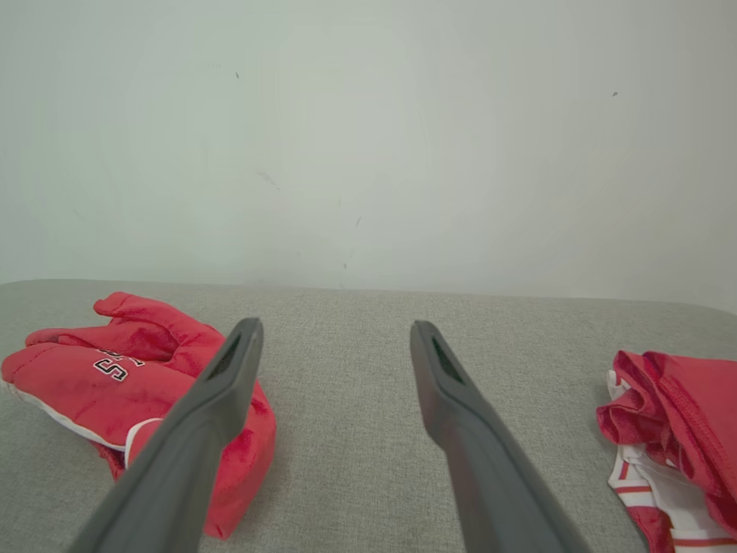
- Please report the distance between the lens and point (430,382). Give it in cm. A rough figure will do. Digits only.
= 9
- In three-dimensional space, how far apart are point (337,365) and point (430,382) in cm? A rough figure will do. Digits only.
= 26
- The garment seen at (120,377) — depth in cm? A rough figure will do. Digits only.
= 22
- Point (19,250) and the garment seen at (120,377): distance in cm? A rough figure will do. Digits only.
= 87
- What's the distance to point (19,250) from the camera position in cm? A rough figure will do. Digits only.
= 79
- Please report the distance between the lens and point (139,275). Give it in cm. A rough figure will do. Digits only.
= 79
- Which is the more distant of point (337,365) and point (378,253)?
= point (378,253)
